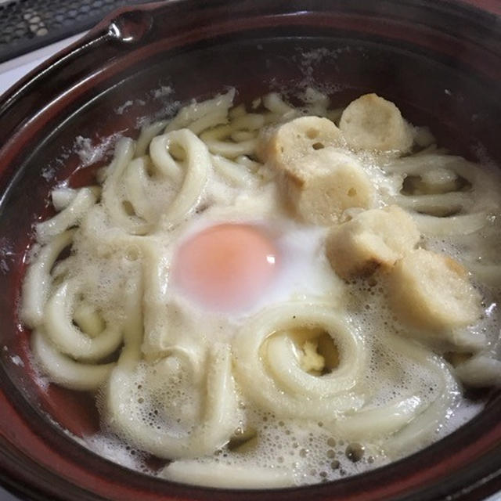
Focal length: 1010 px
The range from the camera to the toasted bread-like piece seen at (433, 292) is 362 millimetres.
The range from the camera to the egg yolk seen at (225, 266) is 383 millimetres.
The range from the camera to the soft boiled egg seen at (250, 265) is 384 millimetres.
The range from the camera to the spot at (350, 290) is 380 millimetres.
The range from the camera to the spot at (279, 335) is 368 millimetres.
